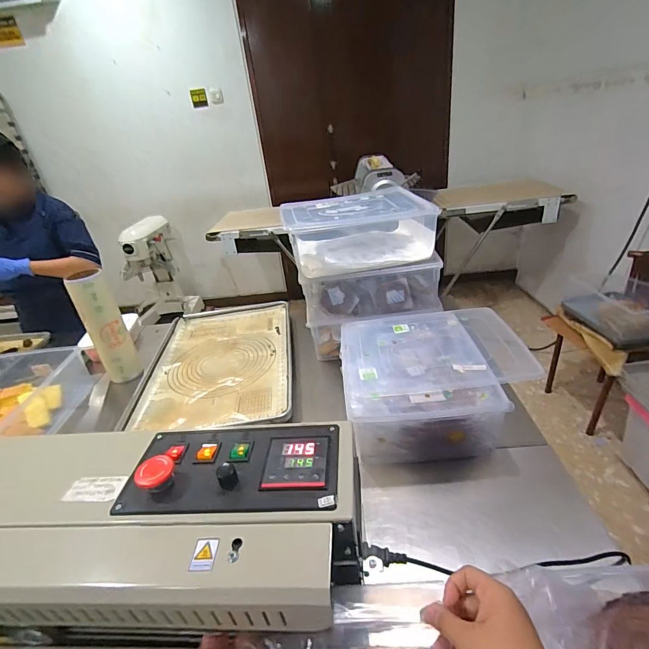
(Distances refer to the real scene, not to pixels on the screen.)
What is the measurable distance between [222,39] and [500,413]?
264.2 centimetres

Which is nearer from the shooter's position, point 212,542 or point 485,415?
point 212,542

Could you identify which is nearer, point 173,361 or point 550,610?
point 550,610

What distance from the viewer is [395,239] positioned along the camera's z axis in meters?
1.013

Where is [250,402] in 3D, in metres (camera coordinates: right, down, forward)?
(-0.178, 0.188, 0.909)

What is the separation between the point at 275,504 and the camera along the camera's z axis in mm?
374

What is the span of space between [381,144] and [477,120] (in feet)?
1.954

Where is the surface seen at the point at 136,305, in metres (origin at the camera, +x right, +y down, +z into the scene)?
(-1.331, -0.137, 2.675)

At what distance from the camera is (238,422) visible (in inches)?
33.06

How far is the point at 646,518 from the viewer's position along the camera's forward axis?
132.2cm

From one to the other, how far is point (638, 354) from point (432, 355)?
4.220 ft

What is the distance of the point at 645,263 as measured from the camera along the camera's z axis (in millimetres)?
1509

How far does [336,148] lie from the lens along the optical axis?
8.281 feet

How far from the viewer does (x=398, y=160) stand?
8.373 ft

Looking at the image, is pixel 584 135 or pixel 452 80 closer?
pixel 584 135

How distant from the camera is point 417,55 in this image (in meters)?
2.195

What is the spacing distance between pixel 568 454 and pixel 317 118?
231.4 centimetres

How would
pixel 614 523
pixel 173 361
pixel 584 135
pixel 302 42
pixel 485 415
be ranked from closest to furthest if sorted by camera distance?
1. pixel 485 415
2. pixel 173 361
3. pixel 614 523
4. pixel 584 135
5. pixel 302 42

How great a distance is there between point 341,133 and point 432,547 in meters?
2.486

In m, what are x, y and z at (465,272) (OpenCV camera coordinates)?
(1.026, -0.379, 2.749)

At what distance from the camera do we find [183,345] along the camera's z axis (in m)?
1.185

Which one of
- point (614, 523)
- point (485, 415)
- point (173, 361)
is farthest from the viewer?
point (614, 523)

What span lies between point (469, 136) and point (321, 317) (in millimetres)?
2034
